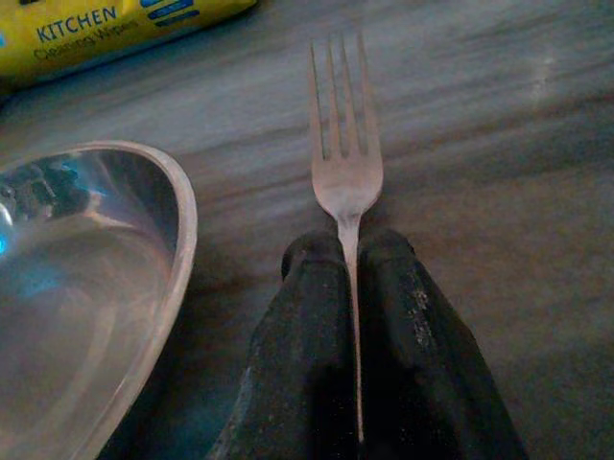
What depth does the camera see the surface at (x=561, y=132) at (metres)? 0.123 metres
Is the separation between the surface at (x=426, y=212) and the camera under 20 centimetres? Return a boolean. true
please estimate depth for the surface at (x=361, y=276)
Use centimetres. 8.7 centimetres
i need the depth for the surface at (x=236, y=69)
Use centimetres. 23.0 centimetres
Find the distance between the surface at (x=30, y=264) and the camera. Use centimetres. 14.9 centimetres
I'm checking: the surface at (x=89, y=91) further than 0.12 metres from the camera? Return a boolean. true
